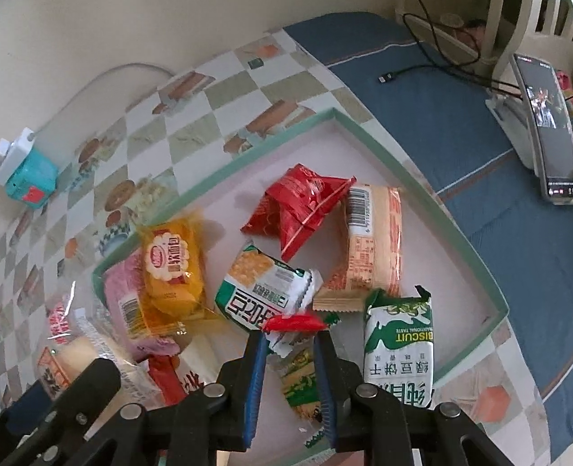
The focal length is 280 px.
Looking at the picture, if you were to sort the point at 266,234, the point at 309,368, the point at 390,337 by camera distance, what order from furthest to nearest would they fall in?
1. the point at 266,234
2. the point at 309,368
3. the point at 390,337

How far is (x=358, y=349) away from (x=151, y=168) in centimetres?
30.1

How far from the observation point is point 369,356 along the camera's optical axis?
0.138 meters

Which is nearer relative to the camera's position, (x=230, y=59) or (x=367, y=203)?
(x=367, y=203)

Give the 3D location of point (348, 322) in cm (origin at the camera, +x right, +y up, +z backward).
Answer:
(4.6, -6.4, -18.9)

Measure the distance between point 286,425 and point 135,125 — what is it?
1.423 ft

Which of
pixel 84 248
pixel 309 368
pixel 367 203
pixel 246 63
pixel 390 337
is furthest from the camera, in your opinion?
pixel 246 63

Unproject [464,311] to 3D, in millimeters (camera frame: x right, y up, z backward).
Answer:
(138, -56, -175)

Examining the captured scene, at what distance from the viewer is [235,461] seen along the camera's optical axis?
0.162 m

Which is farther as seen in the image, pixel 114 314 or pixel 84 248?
pixel 84 248

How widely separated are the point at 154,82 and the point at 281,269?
0.416 meters

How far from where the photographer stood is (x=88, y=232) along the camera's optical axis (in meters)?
0.293

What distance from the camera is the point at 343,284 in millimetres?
171

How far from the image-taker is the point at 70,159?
386 millimetres

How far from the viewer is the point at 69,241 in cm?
29.9

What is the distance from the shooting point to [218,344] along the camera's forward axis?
0.671 feet

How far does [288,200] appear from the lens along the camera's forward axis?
0.597 feet

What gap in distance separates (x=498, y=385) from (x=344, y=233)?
17.8 centimetres

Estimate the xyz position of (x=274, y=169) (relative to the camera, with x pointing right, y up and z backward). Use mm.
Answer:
(-11, 61, -260)

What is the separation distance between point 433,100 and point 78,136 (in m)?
0.558

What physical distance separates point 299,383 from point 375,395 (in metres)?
0.108

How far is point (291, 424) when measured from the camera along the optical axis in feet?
0.555

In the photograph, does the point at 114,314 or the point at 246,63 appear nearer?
the point at 114,314
